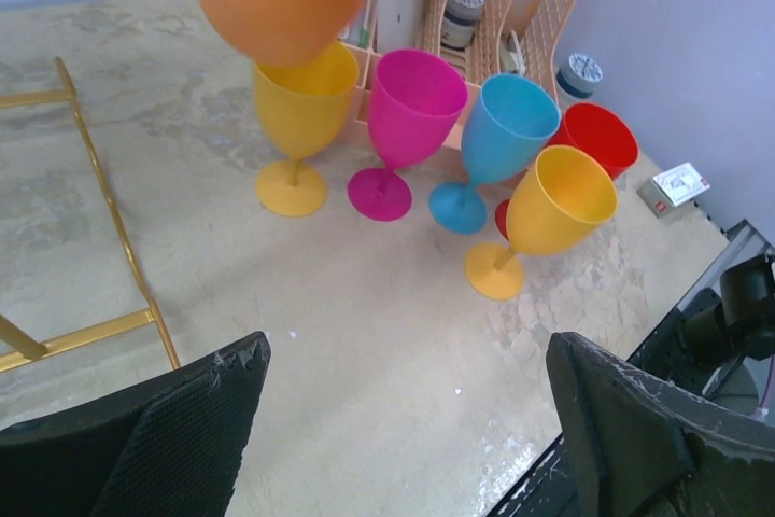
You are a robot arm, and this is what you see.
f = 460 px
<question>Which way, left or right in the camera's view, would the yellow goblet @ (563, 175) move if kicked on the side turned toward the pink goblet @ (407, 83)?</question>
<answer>Right.</answer>
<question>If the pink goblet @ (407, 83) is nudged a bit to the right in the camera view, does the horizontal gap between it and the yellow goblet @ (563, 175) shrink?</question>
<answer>Yes.</answer>
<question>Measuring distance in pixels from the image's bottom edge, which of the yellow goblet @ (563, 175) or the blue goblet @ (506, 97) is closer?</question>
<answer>The yellow goblet.</answer>
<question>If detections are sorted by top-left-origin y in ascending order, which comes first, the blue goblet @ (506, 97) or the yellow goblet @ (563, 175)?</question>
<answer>The blue goblet.</answer>
